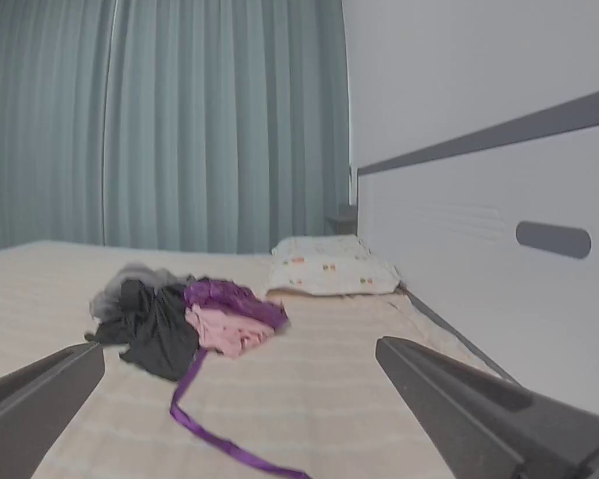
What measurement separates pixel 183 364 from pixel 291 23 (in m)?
2.046

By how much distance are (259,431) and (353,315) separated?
18.85 inches

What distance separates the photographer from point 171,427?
14.74 inches

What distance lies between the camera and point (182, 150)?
179.2 centimetres

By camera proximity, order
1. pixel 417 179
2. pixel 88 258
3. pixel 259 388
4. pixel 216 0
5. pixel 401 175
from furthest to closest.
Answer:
1. pixel 216 0
2. pixel 88 258
3. pixel 401 175
4. pixel 417 179
5. pixel 259 388

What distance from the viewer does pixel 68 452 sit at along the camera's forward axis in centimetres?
27.2

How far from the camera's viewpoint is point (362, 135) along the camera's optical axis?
1.529 m

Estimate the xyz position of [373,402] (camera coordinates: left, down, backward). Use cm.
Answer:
(-12.8, 26.5, -47.3)

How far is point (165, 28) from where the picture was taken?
1.635 metres

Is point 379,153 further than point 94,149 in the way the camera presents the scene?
No

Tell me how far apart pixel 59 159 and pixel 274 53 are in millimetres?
1771

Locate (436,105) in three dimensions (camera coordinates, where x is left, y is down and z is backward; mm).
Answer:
(-388, -349, -757)

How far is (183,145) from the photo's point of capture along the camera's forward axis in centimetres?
178.5

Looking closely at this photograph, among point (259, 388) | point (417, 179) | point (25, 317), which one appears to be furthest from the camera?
point (417, 179)

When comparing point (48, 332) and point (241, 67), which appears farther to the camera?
point (241, 67)

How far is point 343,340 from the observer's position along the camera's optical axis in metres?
0.691

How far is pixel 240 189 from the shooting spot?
6.095 feet

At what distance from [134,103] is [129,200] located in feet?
2.238

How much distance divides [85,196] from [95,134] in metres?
0.460

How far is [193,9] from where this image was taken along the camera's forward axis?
1630 mm

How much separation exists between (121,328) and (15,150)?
91.88 inches

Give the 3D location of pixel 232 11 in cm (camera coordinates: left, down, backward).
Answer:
(39.4, -154.2, -165.6)

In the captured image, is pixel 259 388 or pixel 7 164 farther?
pixel 7 164
